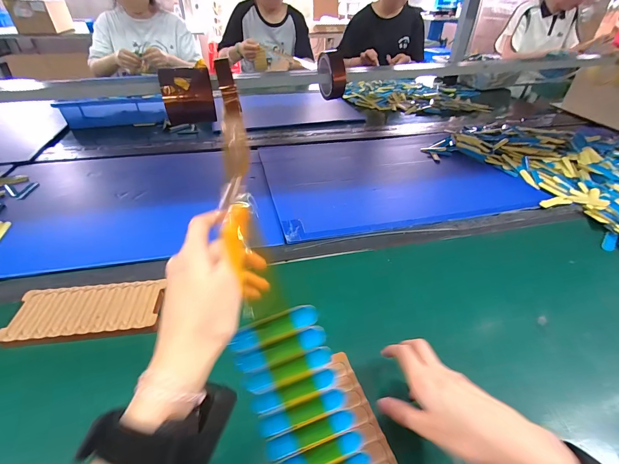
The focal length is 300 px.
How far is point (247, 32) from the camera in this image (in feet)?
5.242

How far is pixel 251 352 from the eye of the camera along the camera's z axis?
20.9cm

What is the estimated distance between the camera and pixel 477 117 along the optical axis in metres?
1.380

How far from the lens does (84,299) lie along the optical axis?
384mm

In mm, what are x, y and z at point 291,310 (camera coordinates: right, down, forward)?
(-13, 55, 209)

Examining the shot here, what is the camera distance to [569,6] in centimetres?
180.7

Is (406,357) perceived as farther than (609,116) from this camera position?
No

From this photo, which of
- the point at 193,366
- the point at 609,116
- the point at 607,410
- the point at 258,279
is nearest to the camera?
the point at 193,366

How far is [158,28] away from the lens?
56.82 inches

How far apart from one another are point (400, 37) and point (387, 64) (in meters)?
0.258

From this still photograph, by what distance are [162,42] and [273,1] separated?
60.5 cm

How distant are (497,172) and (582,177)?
0.523ft

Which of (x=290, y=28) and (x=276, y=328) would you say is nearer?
(x=276, y=328)

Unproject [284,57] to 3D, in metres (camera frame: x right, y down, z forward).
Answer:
(-0.137, -0.974, 1.682)

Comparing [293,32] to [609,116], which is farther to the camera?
[293,32]

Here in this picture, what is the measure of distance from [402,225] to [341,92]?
0.341 meters

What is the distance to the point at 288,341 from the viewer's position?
0.211 meters

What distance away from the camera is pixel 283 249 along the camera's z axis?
48.8cm

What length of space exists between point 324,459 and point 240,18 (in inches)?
75.35

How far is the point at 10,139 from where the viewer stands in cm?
133.6

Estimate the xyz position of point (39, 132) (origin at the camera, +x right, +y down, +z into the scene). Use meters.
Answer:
(-1.285, -0.473, 1.437)

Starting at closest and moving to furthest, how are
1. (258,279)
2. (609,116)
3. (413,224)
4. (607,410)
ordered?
1. (258,279)
2. (607,410)
3. (413,224)
4. (609,116)

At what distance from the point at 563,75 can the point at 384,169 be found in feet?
3.359
